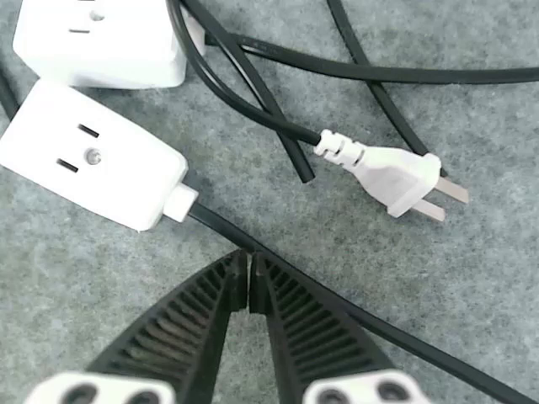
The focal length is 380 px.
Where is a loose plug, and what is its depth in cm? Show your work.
Position in the image: (396, 180)
Edge pixels: (384, 204), (396, 148)
Size in the image = sqrt((396 - 384)^2 + (204 - 148)^2) = 57 px
Real size ≈ 2.0 cm
Depth = focal length * real size / size in the image = 380 * 2.0 / 57 = 13.3 cm
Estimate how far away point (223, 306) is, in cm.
10.6
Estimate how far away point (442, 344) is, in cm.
14.0
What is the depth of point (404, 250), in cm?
14.1
